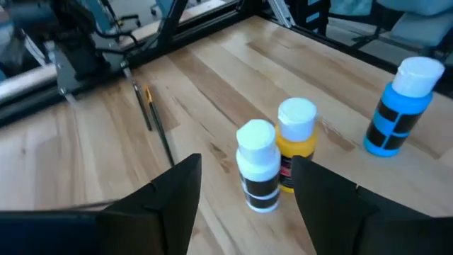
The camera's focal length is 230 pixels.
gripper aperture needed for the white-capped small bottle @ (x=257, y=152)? Something like 3.0 cm.
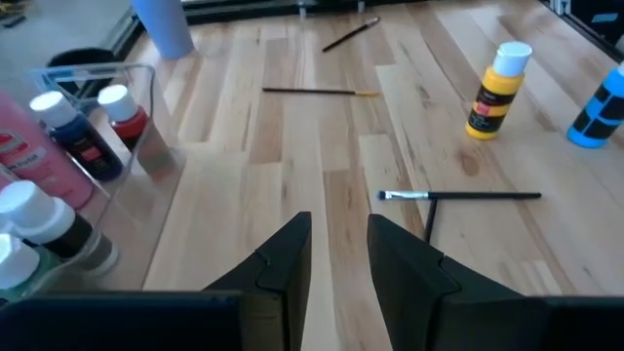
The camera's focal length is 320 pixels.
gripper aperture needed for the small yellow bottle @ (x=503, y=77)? Something like 3.3 cm.
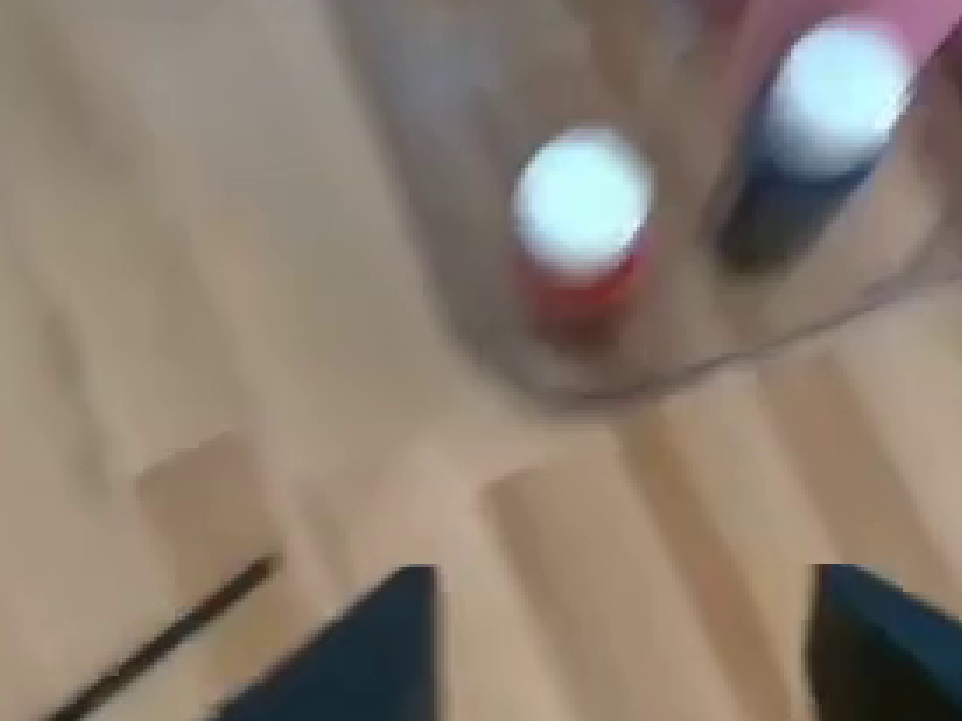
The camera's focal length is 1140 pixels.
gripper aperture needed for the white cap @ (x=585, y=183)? Something like 2.8 cm.
